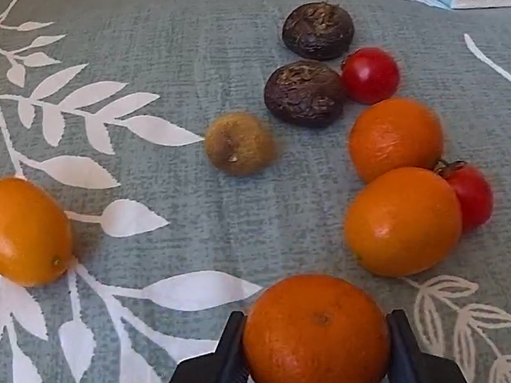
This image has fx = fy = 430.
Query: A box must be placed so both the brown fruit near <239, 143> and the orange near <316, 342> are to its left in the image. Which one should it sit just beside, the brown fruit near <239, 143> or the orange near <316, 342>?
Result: the orange
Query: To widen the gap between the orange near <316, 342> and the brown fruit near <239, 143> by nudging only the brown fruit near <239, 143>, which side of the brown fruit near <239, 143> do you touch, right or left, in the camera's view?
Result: right
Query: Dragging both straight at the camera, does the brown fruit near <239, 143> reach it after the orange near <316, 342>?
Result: yes
